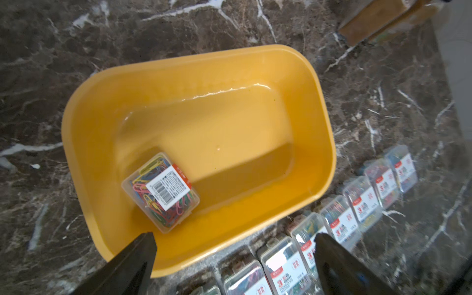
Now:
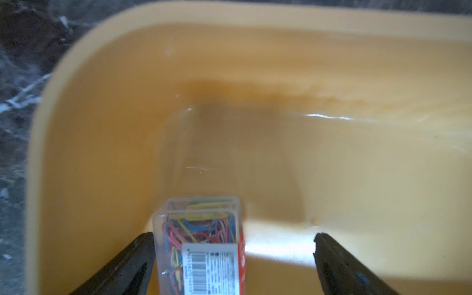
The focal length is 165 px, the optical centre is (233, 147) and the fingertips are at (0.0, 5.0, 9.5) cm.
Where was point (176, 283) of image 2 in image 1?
[155, 209]
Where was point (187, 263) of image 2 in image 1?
[154, 192]
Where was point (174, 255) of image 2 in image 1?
[146, 197]
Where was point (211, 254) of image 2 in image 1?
[162, 179]
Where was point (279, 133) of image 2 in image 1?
[182, 112]
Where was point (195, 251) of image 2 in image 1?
[154, 183]
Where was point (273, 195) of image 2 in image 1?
[191, 144]
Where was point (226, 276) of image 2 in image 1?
[176, 183]
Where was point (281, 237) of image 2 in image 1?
[204, 162]
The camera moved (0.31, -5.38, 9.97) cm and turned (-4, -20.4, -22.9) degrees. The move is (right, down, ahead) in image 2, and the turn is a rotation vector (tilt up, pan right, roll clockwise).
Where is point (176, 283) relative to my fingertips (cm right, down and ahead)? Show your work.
Match in image 1: (155, 209)
Lens distortion: small
With the camera's turn undone = (155, 209) rotated by (4, 20.4, 22.9) degrees = (205, 171)
Parallax in y = 171 − 283 = -112 px
Pixels from centre = 171 − 147 = 24 px
Depth = (focal length × move down − pixels from centre × move ahead) / parallax = (165 × (-5.38) − 24 × 9.97) / (-112) = (-887.7 − 239.28) / (-112) = -1126.98 / (-112) = 10.1 cm
Right of the camera ≈ -3.5 cm
Down from the camera ≈ 7.8 cm
From the fingertips = (right, down, depth) − fingertips = (-3.5, 7.8, 10.1) − (0.0, 5.0, 9.5) = (-3.5, 2.8, 0.6) cm
Between the fingers? no
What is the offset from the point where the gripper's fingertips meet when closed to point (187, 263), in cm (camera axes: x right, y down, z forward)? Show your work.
Match in image 1: (154, 192)
Lens distortion: small
With the camera's turn undone = (154, 192) rotated by (4, 20.4, 22.9) degrees = (210, 157)
Parallax in y = 157 − 263 = -106 px
Pixels from centre = 157 − 147 = 10 px
Depth = (focal length × move down − pixels from centre × move ahead) / parallax = (165 × (-5.38) − 10 × 9.97) / (-106) = (-887.7 − 99.7) / (-106) = -987.4 / (-106) = 9.3 cm
Right of the camera ≈ -2.6 cm
Down from the camera ≈ 6.1 cm
From the fingertips = (right, down, depth) − fingertips = (-2.6, 6.1, 9.3) − (0.0, 5.0, 9.5) = (-2.6, 1.1, -0.2) cm
Between the fingers? maybe
